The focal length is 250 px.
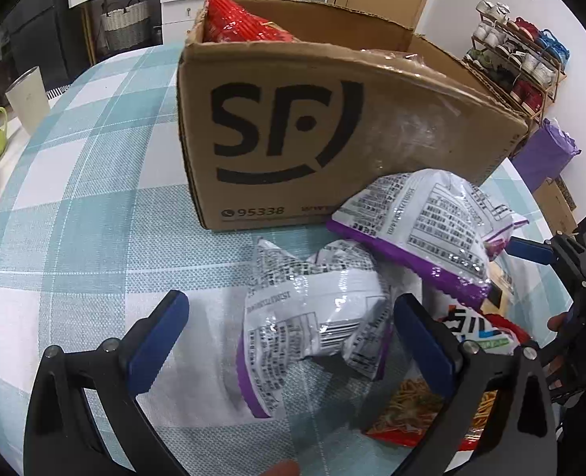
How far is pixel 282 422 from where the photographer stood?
0.381 ft

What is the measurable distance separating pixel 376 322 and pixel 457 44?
3366 millimetres

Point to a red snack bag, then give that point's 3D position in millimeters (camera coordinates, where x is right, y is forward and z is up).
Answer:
(242, 22), at (-29, 96, 121)

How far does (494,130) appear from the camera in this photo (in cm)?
10.2

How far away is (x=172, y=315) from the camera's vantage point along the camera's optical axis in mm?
101

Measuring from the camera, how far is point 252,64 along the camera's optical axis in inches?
2.37

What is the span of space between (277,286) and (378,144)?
8.1 centimetres

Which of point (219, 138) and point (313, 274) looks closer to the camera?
point (219, 138)

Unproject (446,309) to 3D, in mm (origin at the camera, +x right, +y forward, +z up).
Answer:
(83, 110, -40)

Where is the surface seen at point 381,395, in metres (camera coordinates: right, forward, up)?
(0.058, 0.131, -0.105)

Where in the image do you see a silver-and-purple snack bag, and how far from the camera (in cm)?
(310, 323), 10.1 cm

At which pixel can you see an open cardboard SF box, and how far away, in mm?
(338, 132), 93 mm

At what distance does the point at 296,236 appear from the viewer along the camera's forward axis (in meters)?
0.175

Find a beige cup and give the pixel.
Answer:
(28, 98)

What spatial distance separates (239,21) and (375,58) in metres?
0.090

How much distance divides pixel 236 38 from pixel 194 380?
0.195 meters

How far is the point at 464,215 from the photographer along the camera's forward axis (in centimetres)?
9.3

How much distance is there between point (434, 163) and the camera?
0.123 meters

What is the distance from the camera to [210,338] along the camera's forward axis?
135 mm

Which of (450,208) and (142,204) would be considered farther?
(142,204)

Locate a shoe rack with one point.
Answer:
(518, 60)

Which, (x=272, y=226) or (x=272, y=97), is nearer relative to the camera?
(x=272, y=97)
